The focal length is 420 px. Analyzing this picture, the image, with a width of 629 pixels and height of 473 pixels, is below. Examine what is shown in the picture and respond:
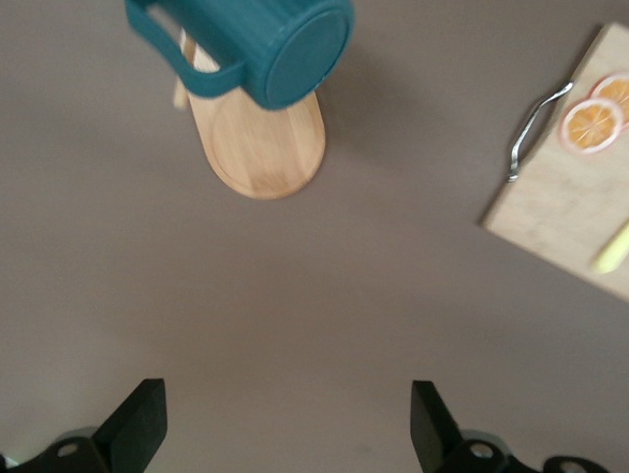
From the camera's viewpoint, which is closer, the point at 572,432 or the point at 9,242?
the point at 9,242

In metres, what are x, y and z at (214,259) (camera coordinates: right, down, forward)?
(-0.125, 0.029, 0.518)

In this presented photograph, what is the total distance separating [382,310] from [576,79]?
13.10 inches

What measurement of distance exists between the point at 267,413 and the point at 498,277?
0.356m

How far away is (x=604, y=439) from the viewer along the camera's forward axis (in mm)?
563

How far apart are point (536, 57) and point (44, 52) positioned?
1.766 feet

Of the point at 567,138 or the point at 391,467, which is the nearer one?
the point at 567,138

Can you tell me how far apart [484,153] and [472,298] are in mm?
178

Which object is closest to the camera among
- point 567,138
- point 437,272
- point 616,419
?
point 567,138

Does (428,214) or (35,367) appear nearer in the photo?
(428,214)

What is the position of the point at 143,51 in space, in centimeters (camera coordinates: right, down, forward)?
(-18.9, -20.4, 46.1)

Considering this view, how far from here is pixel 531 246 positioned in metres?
0.483

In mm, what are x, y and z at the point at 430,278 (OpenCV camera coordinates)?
(144, 53, 514)

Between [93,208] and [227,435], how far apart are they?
358mm

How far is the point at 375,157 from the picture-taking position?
480 millimetres

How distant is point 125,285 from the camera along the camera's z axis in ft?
1.741

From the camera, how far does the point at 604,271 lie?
484mm

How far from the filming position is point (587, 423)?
0.557m

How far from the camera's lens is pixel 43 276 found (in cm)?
53.2

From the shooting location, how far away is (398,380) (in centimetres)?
55.1

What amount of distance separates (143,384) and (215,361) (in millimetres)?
425

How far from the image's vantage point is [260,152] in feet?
1.550

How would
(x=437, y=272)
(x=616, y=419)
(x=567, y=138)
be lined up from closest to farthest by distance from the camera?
(x=567, y=138) → (x=437, y=272) → (x=616, y=419)
